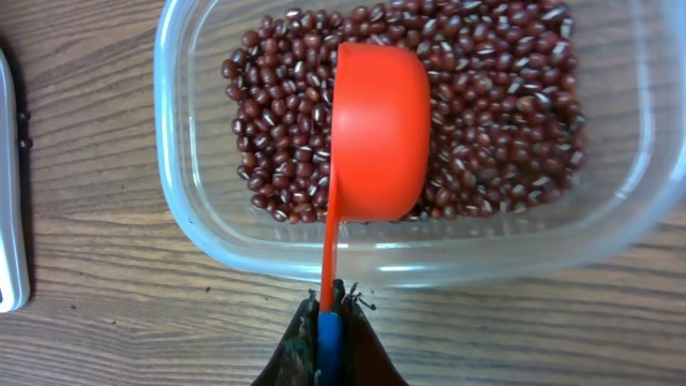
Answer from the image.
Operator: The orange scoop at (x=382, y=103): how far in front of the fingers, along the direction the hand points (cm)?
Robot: 3 centimetres
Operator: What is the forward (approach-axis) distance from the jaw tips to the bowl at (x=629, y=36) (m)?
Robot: 0.09 metres
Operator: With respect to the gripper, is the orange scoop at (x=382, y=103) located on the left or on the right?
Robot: right
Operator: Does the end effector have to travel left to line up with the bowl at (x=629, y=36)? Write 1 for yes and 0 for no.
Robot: 0
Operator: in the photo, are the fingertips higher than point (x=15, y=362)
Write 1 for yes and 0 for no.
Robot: 1
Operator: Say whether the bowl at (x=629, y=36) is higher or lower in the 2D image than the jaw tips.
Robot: higher
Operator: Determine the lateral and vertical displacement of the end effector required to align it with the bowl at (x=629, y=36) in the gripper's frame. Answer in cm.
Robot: 12 centimetres right, 7 centimetres up
